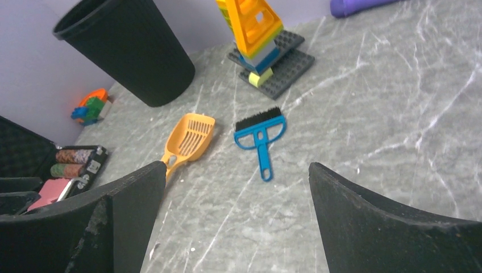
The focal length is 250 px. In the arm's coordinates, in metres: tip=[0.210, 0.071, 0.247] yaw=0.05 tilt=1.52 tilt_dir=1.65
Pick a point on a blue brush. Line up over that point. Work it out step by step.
Blue brush: pixel (252, 127)
Spot straight below the gripper: (320, 250)
Gap right in the image ≈ -0.095 m
Gap up in the image ≈ 0.236 m
Image right, in the arm's axes = (cos(yaw), sin(yaw)) = (cos(0.05), sin(0.05)) = (0.999, 0.050)
Image up, in the arm's axes = (-sin(yaw), cos(yaw)) = (-0.050, 0.999)
Move = gap right × image right + gap up × image up = -0.095 × (0.999, 0.050) + 0.236 × (-0.050, 0.999) = (-0.107, 0.231) m
New position = tip + move = (0.210, 0.071) + (-0.107, 0.231) = (0.103, 0.302) m
Distance to move = √((-0.107)² + 0.231²) = 0.255 m
Lined up before the move (within 0.02 m)? 0.255 ≥ 0.02, so no
